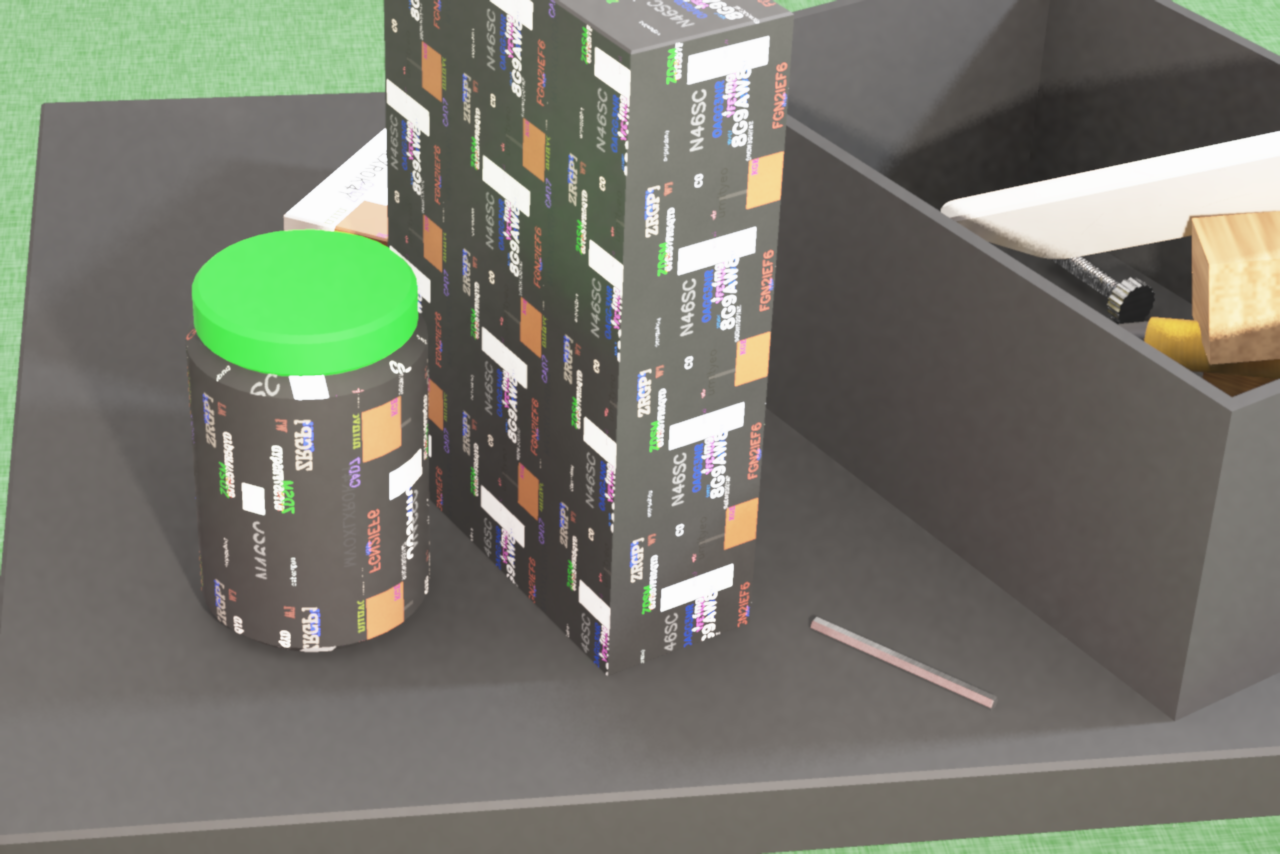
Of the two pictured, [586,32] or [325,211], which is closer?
[586,32]

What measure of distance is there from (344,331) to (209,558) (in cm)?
10.6

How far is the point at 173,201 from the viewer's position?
1148 mm

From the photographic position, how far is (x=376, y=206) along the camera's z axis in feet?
3.330

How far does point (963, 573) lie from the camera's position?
0.940 meters

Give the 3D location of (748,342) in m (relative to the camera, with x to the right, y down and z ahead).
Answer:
(0.034, -0.027, 0.845)

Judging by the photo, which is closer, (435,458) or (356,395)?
(356,395)

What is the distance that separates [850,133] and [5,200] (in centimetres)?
156.9

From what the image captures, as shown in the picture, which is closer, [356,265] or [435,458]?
[356,265]

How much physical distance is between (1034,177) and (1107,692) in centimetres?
33.5

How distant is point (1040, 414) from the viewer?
88.8cm

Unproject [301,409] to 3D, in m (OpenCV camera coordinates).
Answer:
(-0.105, -0.005, 0.831)

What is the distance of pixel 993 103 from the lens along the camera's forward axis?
1.128 meters

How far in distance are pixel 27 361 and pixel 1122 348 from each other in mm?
433

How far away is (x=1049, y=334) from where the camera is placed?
872 millimetres

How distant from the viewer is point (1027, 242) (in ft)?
3.300

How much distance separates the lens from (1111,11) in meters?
1.089
